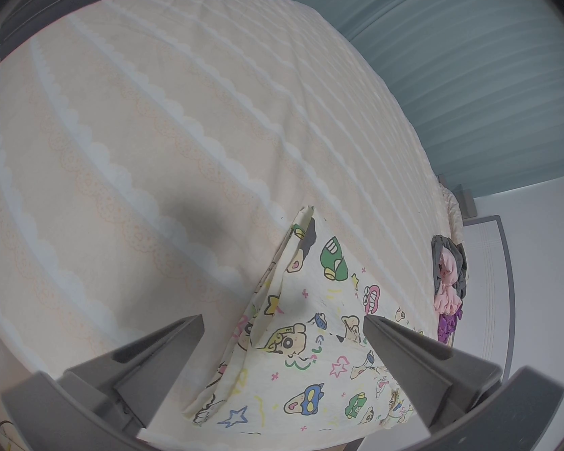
(1) Which would the camera see as farther away: the surface at (404,94) or the surface at (275,142)?
1: the surface at (404,94)
2: the surface at (275,142)
Solution: 1: the surface at (404,94)
(2) The surface at (240,96) and the surface at (397,104): which is further from the camera?
1: the surface at (240,96)
2: the surface at (397,104)
Solution: 2: the surface at (397,104)
(3) What distance separates the surface at (125,270) from the camera?
1: 0.09 meters
2: 0.15 meters
Solution: 1: 0.09 meters
(4) What distance is the surface at (267,241) from the camera at?
1: 0.32 meters
2: 0.47 meters
3: 0.16 meters
4: 0.23 meters
Solution: 3: 0.16 meters
(5) What's the distance from my viewpoint to the surface at (316,306)?
1: 0.15 meters
2: 0.08 meters
Solution: 1: 0.15 meters
(6) How much is the distance from the surface at (397,104) to the surface at (240,96)?
1: 0.34 meters
2: 1.96 meters
3: 1.09 meters
4: 0.60 meters
Solution: 3: 1.09 meters
